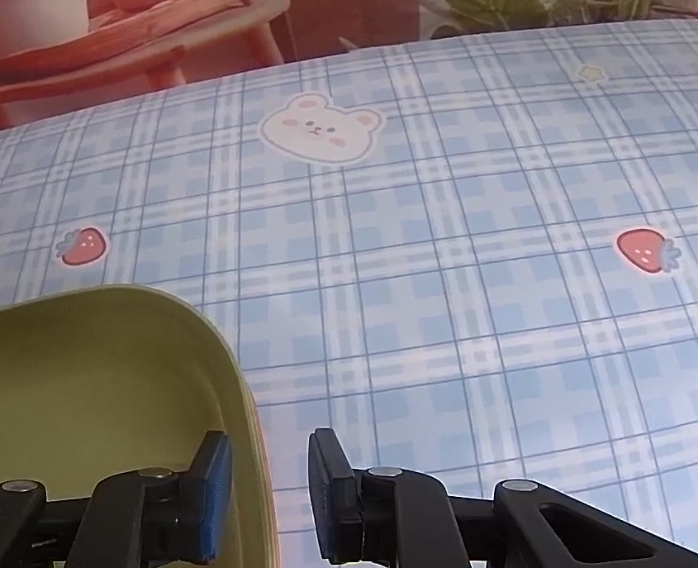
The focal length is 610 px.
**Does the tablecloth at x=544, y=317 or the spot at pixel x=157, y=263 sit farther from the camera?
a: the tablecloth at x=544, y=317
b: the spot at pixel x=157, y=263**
b

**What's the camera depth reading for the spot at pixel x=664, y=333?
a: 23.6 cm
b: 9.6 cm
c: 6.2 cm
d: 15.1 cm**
a

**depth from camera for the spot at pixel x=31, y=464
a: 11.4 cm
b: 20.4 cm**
b

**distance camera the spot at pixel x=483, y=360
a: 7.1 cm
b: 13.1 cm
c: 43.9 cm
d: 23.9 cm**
d

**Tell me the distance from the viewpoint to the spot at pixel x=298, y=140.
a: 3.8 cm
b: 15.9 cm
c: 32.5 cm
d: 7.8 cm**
c

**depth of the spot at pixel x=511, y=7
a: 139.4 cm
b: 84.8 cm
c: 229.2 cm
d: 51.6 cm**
d

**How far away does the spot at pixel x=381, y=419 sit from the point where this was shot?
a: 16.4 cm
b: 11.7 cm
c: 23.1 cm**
c

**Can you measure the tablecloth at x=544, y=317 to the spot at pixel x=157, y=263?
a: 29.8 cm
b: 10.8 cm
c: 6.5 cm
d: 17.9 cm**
d

